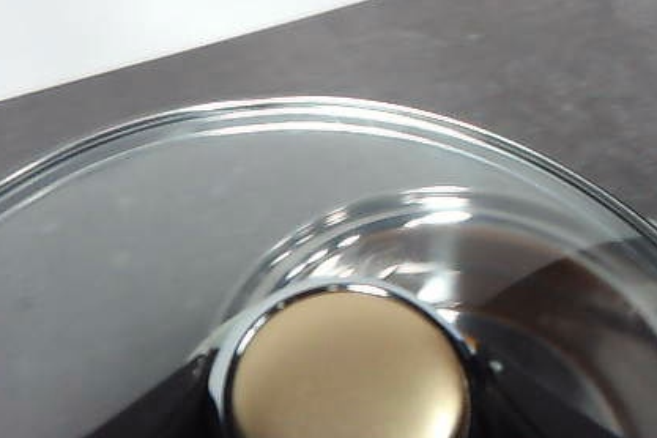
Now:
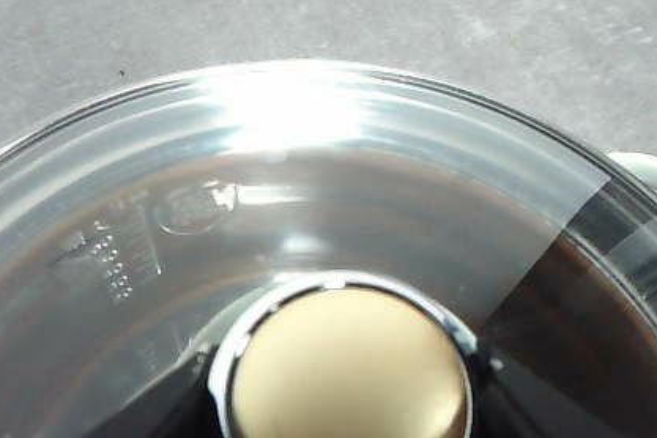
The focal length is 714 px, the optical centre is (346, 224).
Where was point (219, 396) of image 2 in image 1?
moved
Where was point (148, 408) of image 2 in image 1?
on the gripper
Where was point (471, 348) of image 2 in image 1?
on the gripper
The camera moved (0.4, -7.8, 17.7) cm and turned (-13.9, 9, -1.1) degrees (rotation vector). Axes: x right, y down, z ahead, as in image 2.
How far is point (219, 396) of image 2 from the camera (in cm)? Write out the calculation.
Same point in image 1: it moved, so can't triangulate
Estimated depth ≈ 11.1 cm
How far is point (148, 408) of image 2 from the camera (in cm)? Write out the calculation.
Same point in image 1: it moves with the camera, so can't triangulate
Estimated depth ≈ 10.4 cm
